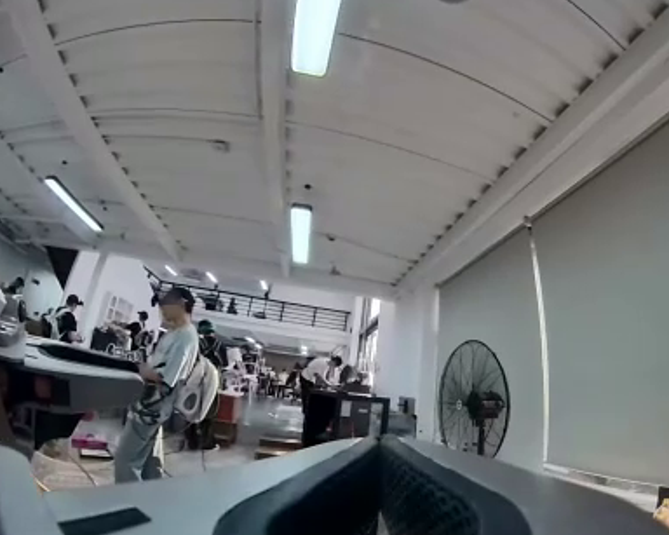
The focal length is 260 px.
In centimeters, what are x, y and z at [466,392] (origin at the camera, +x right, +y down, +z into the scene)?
(79.0, 75.7, 135.8)

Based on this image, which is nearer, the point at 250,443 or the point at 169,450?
the point at 169,450

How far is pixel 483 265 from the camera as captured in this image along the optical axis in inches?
98.41

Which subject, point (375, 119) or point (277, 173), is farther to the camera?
point (277, 173)

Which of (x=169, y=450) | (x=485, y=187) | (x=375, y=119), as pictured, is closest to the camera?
(x=375, y=119)

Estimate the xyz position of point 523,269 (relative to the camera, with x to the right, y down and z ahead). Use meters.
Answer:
(1.575, -0.029, 1.884)

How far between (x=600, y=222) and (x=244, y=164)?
2.89 metres

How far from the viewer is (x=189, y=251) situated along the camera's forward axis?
4235 mm

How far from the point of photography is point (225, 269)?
13.734 feet

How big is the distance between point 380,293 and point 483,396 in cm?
297.2

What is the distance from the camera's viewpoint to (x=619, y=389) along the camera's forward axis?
0.82 metres

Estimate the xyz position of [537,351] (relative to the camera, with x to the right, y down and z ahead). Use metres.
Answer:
(1.481, 0.583, 1.521)

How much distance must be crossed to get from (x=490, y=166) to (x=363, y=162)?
108.5 centimetres

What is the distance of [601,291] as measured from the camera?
1106mm

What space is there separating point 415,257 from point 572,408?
2702 millimetres

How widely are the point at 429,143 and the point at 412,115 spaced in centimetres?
28.6

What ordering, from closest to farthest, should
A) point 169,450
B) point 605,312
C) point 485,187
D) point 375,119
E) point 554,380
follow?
point 605,312 < point 554,380 < point 375,119 < point 485,187 < point 169,450

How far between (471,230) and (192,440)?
13.723ft

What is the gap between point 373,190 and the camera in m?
2.55

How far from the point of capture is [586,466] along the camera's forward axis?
0.82 metres

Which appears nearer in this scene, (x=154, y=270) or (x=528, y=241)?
(x=528, y=241)

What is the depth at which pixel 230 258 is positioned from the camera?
425.3cm

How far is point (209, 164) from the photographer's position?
2495 mm
